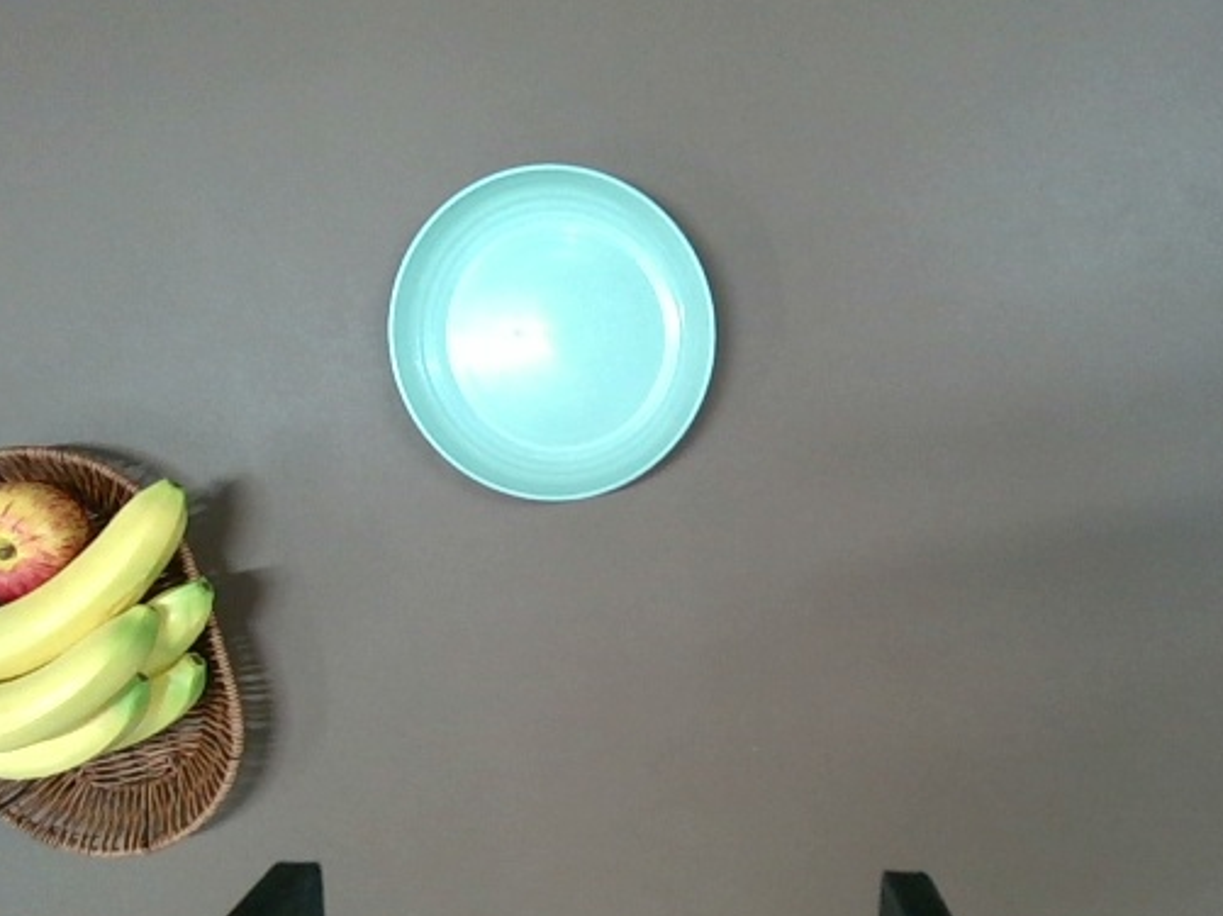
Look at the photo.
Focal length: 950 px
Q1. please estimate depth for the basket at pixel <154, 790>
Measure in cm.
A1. 64.7

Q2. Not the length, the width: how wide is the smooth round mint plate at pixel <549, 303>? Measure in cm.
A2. 19.7

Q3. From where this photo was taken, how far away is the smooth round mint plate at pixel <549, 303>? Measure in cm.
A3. 58.4

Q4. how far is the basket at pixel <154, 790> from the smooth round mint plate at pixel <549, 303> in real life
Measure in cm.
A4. 42.8

